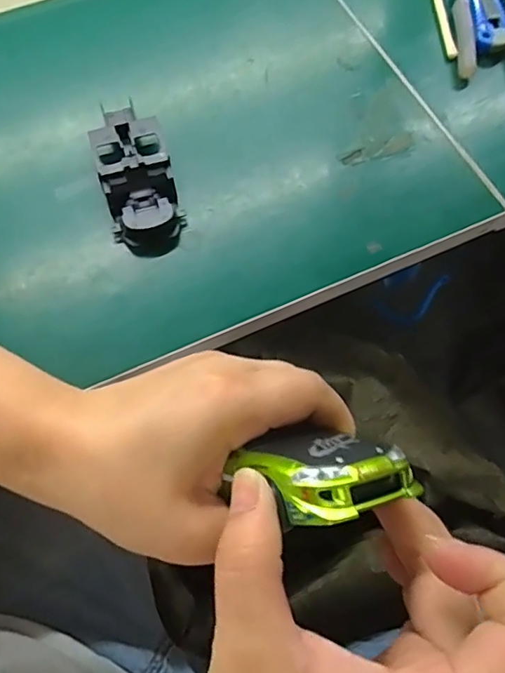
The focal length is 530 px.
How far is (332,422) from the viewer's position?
0.701ft

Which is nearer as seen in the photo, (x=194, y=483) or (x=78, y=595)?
(x=194, y=483)

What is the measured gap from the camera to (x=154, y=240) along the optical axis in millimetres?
302

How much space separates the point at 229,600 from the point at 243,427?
0.187ft

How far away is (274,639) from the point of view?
0.513 feet

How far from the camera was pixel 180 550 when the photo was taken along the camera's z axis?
0.638 feet

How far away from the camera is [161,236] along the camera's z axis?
0.302 metres

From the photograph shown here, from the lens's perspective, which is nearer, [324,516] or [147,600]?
[324,516]

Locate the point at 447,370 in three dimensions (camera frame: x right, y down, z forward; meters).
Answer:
(0.356, 0.061, 1.012)

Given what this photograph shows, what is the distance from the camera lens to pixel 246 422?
19.5 cm

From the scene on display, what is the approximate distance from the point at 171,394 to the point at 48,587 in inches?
11.19

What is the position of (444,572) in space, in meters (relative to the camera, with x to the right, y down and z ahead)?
(0.057, 0.070, 0.166)

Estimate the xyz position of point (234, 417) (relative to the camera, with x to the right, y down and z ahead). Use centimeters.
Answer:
(-0.7, 2.9, 19.2)

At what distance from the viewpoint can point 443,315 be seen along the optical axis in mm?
1078

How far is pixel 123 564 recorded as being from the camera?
405mm

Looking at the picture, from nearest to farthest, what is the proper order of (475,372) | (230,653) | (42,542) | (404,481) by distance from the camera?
(230,653) < (404,481) < (42,542) < (475,372)

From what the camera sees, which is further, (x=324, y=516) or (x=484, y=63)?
(x=484, y=63)

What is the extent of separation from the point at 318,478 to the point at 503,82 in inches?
13.11

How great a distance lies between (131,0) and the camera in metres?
0.400

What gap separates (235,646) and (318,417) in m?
0.086

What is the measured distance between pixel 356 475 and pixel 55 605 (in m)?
0.321

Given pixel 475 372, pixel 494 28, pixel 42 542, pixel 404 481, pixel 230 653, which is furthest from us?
pixel 475 372

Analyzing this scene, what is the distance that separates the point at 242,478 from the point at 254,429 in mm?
23
